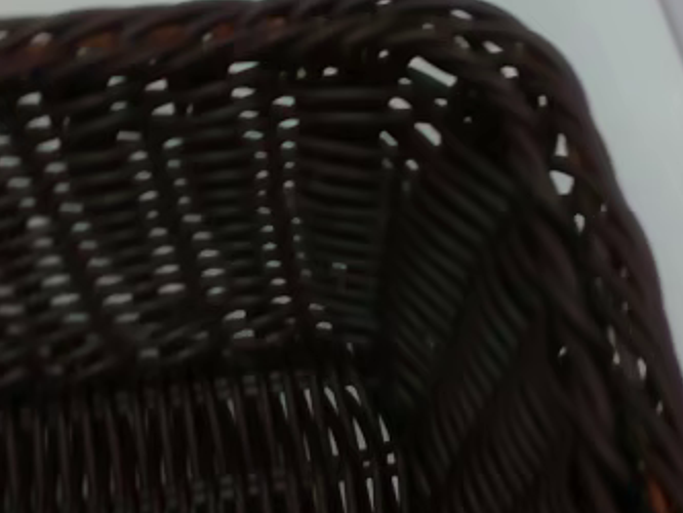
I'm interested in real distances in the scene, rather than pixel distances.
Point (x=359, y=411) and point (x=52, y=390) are 8.8 cm apart.
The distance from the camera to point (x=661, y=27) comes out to 44.0 cm.
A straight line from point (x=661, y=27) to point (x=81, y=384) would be 23.7 cm long.
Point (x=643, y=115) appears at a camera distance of 41.8 cm.
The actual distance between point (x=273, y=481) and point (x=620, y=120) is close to 16.9 cm.
